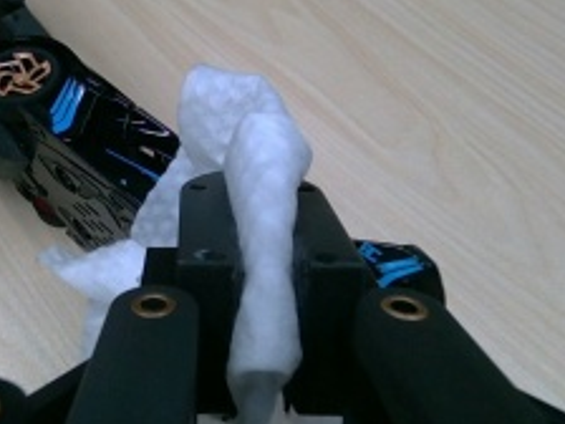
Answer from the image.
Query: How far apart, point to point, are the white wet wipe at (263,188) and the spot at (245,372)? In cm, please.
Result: Looks like 2.9 cm.
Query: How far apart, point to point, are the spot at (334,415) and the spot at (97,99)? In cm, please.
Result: Looks like 10.4 cm.
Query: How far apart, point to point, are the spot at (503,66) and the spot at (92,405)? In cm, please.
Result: Looks like 25.7 cm.
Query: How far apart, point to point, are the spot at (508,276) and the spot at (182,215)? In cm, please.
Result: Looks like 14.7 cm.
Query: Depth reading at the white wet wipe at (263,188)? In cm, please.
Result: I'd say 9.0 cm.
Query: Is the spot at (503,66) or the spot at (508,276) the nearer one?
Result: The spot at (508,276) is nearer the lens.
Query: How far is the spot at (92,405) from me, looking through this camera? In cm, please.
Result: Looks like 5.2 cm.
